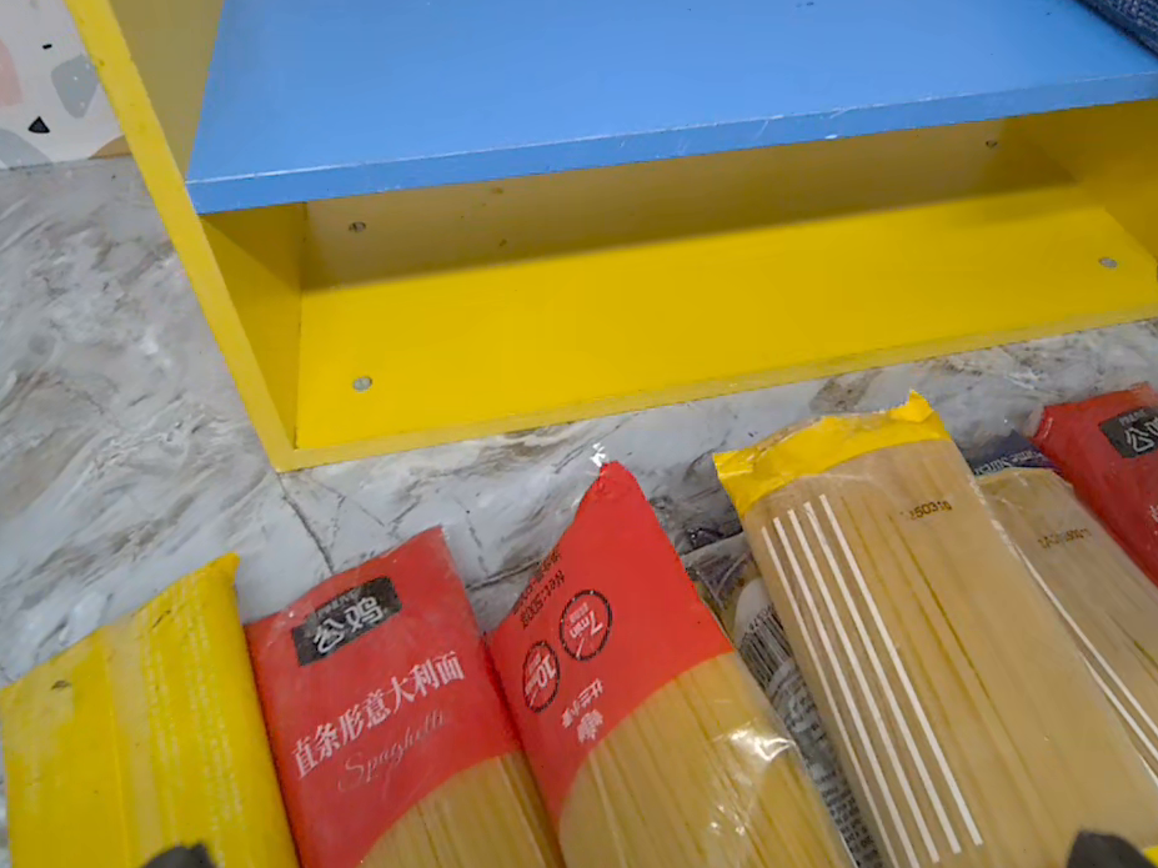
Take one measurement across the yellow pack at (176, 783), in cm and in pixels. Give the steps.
Actual span ≈ 8.4 cm
Opposite edges: (9, 818), (271, 764)
Span in pixels = √((271 − 9)² + (818 − 764)²) = 268 px
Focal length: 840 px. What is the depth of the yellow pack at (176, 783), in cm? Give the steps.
Distance from the camera = focal length × actual span / span in pixels = 840 × 8.4 / 268 = 26.3 cm
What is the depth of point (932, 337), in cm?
45.1
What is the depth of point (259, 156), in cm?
30.4
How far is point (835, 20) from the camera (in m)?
0.39
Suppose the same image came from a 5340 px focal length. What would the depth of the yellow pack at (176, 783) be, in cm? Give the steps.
Distance from the camera = focal length × actual span / span in pixels = 5340 × 8.4 / 268 = 167.4 cm
